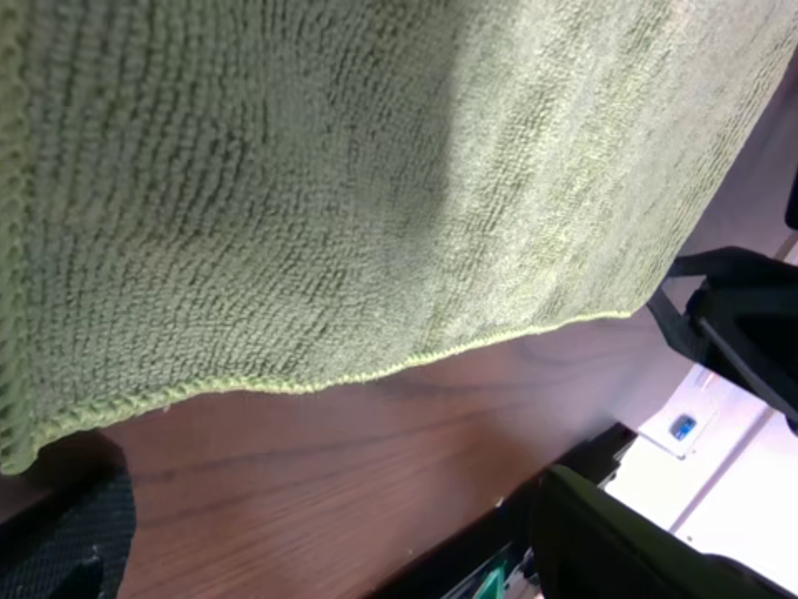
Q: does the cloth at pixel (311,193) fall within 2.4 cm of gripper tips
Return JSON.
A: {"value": false}
